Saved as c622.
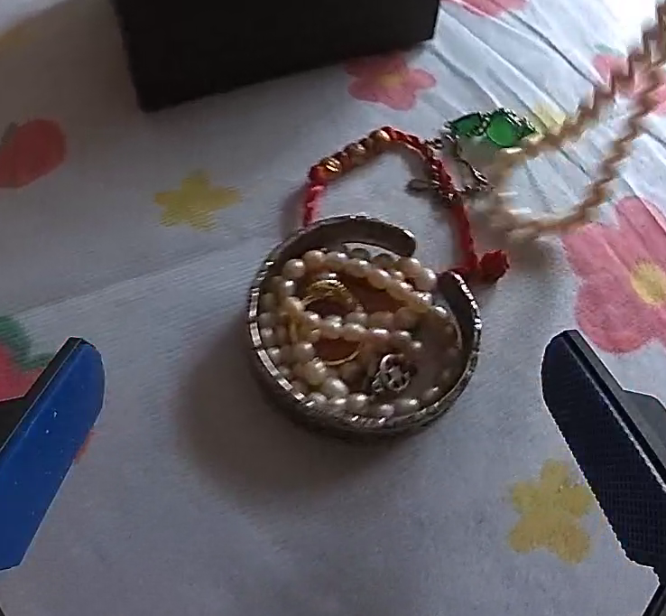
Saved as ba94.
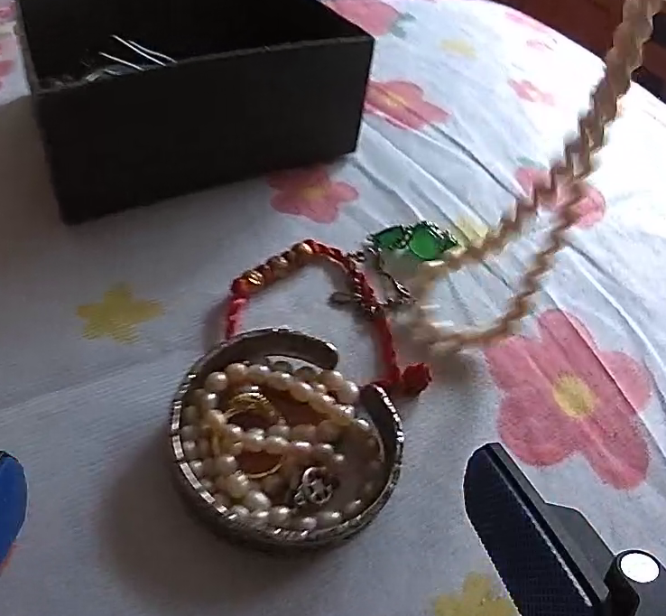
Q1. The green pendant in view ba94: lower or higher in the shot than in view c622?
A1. lower

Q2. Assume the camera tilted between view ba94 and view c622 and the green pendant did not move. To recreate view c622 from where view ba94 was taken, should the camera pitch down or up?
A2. down

